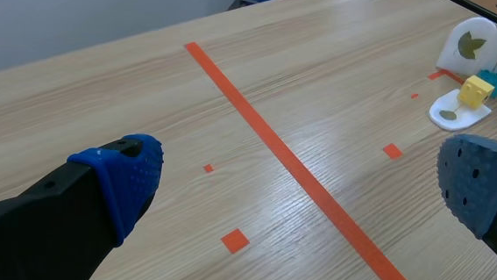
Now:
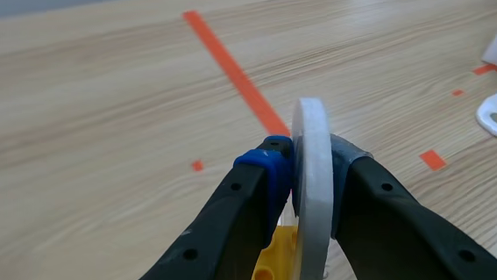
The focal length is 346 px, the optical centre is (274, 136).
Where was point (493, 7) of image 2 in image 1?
[448, 19]
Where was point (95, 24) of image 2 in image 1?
[114, 59]
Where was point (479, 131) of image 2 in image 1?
[431, 126]
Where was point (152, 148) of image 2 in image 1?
[172, 157]
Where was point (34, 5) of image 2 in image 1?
[46, 40]
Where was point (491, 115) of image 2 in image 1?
[440, 112]
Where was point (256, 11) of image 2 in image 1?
[245, 39]
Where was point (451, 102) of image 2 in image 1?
[409, 104]
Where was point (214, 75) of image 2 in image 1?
[215, 96]
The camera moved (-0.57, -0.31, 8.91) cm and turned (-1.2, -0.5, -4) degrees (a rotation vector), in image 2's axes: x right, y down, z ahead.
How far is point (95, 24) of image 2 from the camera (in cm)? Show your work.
Same point in image 1: (114, 59)
Lens distortion: small
Without the rotation = (114, 59) rotated by (1.2, 0.5, 4) degrees = (123, 41)
Parallax in x = 123 - 95 = 28 px
Pixels from centre = 123 - 274 = -151 px
Depth = (focal length · move right - pixels from centre · move ahead) / parallax = (346 · (-0.57) - (-151) · 8.91) / 28 = (-197.22 - (-1345.41)) / 28 = 1148.19 / 28 = 41.0 cm
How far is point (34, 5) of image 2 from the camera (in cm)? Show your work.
Same point in image 1: (46, 40)
Lens distortion: small
Without the rotation = (46, 40) rotated by (1.2, 0.5, 4) degrees = (56, 17)
Parallax in x = 56 - 34 = 22 px
Pixels from centre = 56 - 274 = -218 px
Depth = (focal length · move right - pixels from centre · move ahead) / parallax = (346 · (-0.57) - (-218) · 8.91) / 22 = (-197.22 - (-1942.38)) / 22 = 1745.16 / 22 = 79.3 cm
